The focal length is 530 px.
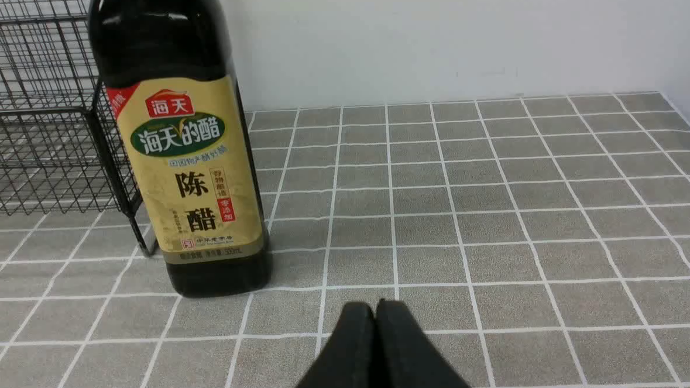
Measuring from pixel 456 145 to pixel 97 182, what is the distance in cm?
34.0

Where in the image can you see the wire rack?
[30,110]

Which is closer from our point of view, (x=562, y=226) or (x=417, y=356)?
(x=417, y=356)

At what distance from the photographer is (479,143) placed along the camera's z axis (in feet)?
1.664

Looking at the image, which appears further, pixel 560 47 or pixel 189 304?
pixel 560 47

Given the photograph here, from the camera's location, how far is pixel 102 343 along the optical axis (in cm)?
33.9

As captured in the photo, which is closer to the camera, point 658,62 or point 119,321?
point 119,321

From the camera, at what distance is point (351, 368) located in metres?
0.085

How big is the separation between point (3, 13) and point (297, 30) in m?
0.302

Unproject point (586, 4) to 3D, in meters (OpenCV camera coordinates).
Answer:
(0.239, -0.187, 0.525)

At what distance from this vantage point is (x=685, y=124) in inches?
19.98

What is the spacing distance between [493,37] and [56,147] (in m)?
0.467

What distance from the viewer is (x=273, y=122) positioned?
0.580 meters

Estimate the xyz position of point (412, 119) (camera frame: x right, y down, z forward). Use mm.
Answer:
(72, -79, 560)

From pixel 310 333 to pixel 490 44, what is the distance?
37.2cm

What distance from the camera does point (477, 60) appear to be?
56.5 centimetres

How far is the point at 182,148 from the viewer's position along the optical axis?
296mm

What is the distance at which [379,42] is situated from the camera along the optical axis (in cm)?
55.7
